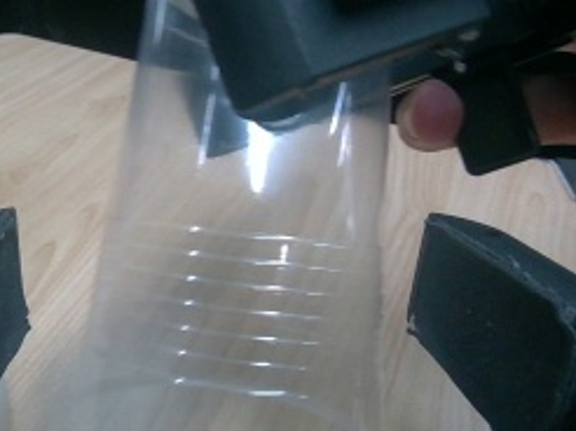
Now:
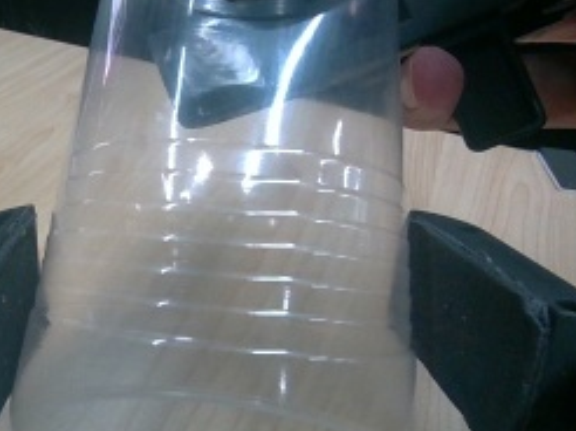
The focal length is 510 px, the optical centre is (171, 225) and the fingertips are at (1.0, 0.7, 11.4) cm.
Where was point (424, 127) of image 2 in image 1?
[431, 150]
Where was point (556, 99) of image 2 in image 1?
[556, 124]
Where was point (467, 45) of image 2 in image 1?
[468, 79]
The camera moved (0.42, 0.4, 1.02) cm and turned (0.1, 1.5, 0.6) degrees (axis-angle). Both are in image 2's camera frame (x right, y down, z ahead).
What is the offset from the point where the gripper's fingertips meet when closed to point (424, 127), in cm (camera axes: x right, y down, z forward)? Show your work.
Same point in image 1: (431, 150)
Lens distortion: small
With the camera's turn undone = (431, 150) rotated by (-0.1, -1.5, -0.6) degrees = (414, 149)
Parallax in y = 149 − 127 = 22 px
Pixels from centre = 149 − 225 = -76 px
Depth = (focal length × move down − pixels from centre × move ahead) ÷ parallax = (510 × 0.4 − (-76) × 1.02) ÷ 22 = (204 − (-77.52)) ÷ 22 = 281.52 ÷ 22 = 12.8 cm
Right of the camera = (x − centre x) × depth ÷ focal length = (424 − 171) × 12.8 ÷ 510 = 6.3 cm
Down from the camera = (y − centre y) × depth ÷ focal length = (127 − 225) × 12.8 ÷ 510 = -2.5 cm
Offset = (right, down, depth) − fingertips = (6.3, -2.5, 12.8) − (1.0, 0.7, 11.4) = (5.3, -3.2, 1.4) cm
Would closing now pinch that exact spot? no
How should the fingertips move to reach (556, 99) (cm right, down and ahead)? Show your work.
Same point in image 1: (556, 124)
Lens distortion: small
With the camera's turn undone = (556, 124) rotated by (-0.1, -1.5, -0.6) degrees = (534, 123)
Parallax in y = 123 − 99 = 24 px
Pixels from centre = 123 − 225 = -102 px
Depth = (focal length × move down − pixels from centre × move ahead) ÷ parallax = (510 × 0.4 − (-102) × 1.02) ÷ 24 = (204 − (-104.04)) ÷ 24 = 308.04 ÷ 24 = 12.8 cm
Right of the camera = (x − centre x) × depth ÷ focal length = (556 − 171) × 12.8 ÷ 510 = 9.7 cm
Down from the camera = (y − centre y) × depth ÷ focal length = (99 − 225) × 12.8 ÷ 510 = -3.2 cm
Offset = (right, down, depth) − fingertips = (9.7, -3.2, 12.8) − (1.0, 0.7, 11.4) = (8.7, -3.9, 1.4) cm
Would closing now pinch that exact spot? no
